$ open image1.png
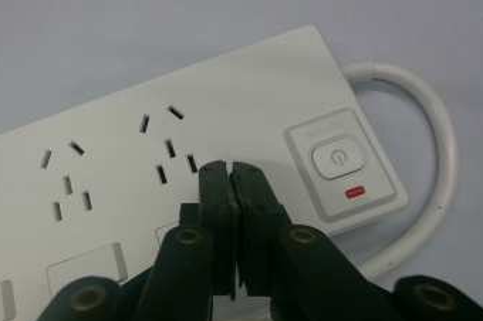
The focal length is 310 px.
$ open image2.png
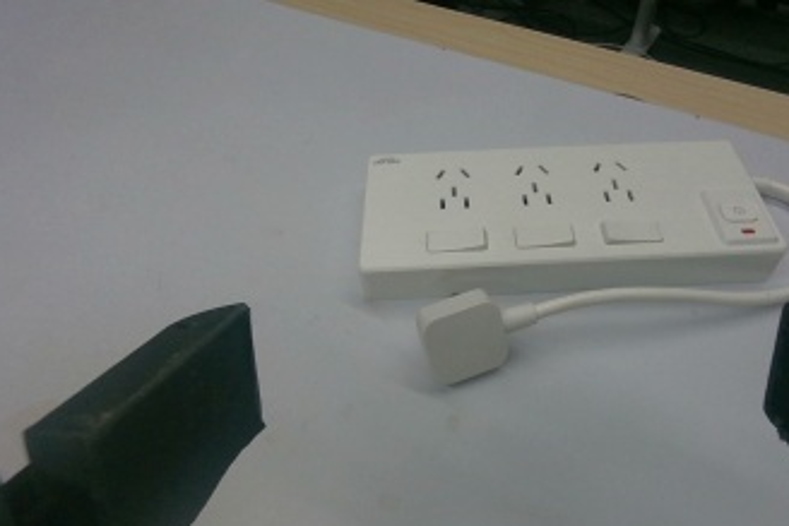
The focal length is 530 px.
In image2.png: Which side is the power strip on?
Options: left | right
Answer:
right
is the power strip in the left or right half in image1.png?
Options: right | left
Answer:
left
